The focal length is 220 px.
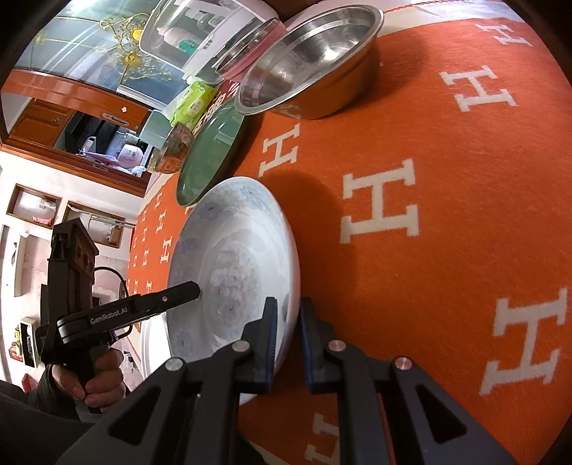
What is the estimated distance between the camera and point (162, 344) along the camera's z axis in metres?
0.271

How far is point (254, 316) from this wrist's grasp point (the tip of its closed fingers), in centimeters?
3.1

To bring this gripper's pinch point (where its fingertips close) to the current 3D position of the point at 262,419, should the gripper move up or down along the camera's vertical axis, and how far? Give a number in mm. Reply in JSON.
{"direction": "down", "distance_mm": 96}

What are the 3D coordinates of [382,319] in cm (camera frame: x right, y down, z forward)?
(4.7, 3.6, 9.6)

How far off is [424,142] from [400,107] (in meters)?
0.035

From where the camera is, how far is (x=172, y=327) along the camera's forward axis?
0.605ft

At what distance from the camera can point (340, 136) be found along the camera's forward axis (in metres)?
0.139

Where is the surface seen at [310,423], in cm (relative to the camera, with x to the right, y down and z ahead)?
(1.5, 11.0, 10.3)

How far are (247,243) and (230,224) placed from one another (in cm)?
3.2

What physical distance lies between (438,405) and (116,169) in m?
1.749

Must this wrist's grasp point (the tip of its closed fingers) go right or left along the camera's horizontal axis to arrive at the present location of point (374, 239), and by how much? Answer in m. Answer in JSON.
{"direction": "right", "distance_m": 0.045}

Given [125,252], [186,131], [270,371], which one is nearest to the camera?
[270,371]

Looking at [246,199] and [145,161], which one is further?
[145,161]

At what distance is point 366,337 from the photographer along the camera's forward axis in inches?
3.91

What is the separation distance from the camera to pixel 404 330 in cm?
8.7

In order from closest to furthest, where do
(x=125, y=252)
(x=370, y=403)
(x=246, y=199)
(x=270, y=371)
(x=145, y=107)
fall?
(x=370, y=403) < (x=270, y=371) < (x=246, y=199) < (x=145, y=107) < (x=125, y=252)

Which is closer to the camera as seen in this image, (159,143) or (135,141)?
(159,143)

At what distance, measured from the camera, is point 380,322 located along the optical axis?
0.316 feet

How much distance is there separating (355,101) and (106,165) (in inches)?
66.06

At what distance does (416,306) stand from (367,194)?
2.63 inches

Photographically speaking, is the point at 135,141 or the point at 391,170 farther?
the point at 135,141

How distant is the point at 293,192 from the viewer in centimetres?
15.8

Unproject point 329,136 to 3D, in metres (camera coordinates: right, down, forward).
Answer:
(0.032, -0.082, 0.147)

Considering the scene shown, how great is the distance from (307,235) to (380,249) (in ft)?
0.164

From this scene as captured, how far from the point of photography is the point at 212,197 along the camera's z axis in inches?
7.37

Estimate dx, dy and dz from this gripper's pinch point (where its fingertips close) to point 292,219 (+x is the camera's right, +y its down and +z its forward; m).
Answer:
(0.003, -0.055, 0.023)

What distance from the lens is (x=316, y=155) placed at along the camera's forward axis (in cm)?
15.1
